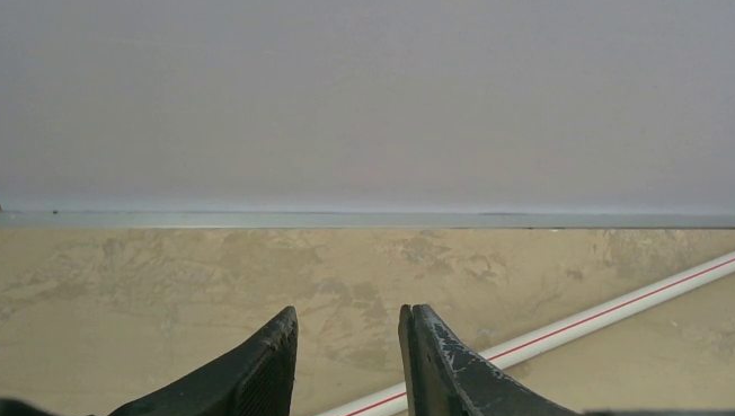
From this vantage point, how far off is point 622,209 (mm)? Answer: 681 mm
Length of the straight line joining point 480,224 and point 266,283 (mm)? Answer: 283 mm
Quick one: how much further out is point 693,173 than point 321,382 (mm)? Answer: 161 mm
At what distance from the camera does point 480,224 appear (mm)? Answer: 628 mm
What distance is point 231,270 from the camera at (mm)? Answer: 532 mm
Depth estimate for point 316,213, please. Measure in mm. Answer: 600 mm
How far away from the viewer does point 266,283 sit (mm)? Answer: 529 mm
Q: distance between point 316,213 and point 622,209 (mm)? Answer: 438 mm
